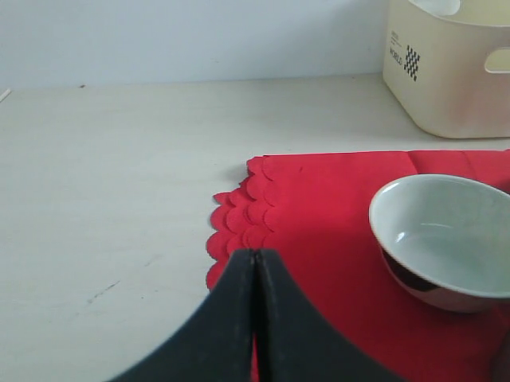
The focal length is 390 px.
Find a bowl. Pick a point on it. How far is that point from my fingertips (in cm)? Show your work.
Where the fingertips would meet: at (258, 277), depth ≈ 12.0 cm
Bowl: at (441, 239), depth ≈ 32.8 cm
Forward = object depth − fingertip depth = 32.8 − 12.0 = 20.8 cm
Right of the fingertips ≈ 15.4 cm
Down from the fingertips ≈ 2.3 cm
Straight-line distance = √(forward² + right² + down²) = √(20.8² + 15.4² + 2.3²) = 26.0 cm
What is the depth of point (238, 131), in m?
0.528
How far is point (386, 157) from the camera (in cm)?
43.5
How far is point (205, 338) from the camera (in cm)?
7.1
